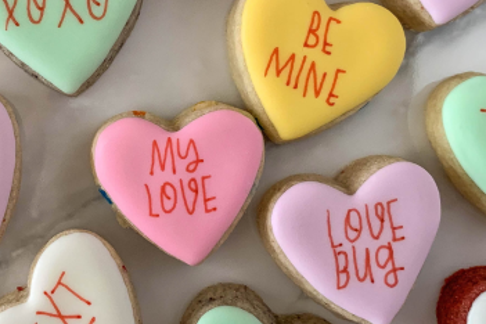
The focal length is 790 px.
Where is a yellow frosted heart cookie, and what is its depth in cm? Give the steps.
Location: (309, 56)
Opposite edges: (229, 49), (400, 63)
Span in pixels = √((400 − 229)² + (63 − 49)²) = 172 px
True span ≈ 4.6 cm
Depth = focal length × true span ÷ span in pixels = 790 × 4.6 ÷ 172 = 21.1 cm
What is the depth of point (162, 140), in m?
0.208
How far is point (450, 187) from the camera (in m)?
0.226
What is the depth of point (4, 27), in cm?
20.6
